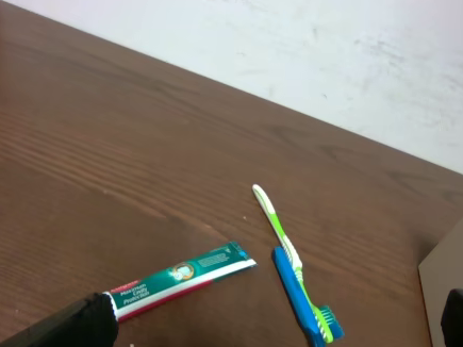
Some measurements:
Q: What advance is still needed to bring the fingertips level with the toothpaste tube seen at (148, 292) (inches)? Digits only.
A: 4.3
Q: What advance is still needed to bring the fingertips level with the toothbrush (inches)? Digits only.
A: 5.0
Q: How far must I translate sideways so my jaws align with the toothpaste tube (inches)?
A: left 3.3
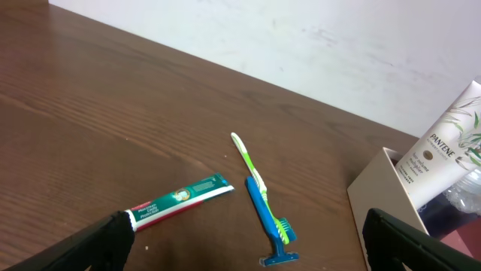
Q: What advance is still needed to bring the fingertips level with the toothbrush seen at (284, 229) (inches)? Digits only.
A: 5.1
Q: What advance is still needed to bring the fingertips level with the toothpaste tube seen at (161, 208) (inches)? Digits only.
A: 4.5
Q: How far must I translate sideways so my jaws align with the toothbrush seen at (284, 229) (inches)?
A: right 1.9
